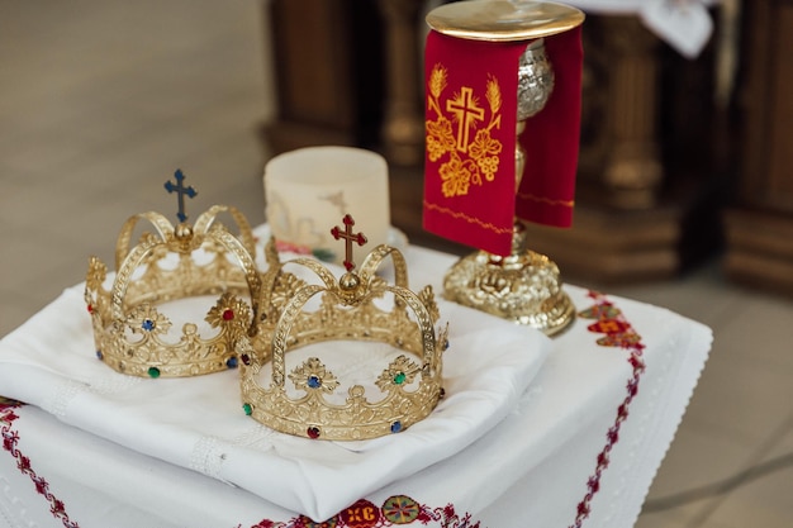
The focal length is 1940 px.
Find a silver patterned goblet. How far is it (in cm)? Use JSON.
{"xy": [522, 267], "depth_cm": 186.9}
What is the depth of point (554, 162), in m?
1.871
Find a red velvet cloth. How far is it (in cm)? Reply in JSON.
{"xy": [492, 139], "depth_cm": 176.2}
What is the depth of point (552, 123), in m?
1.860
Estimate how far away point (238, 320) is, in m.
1.728
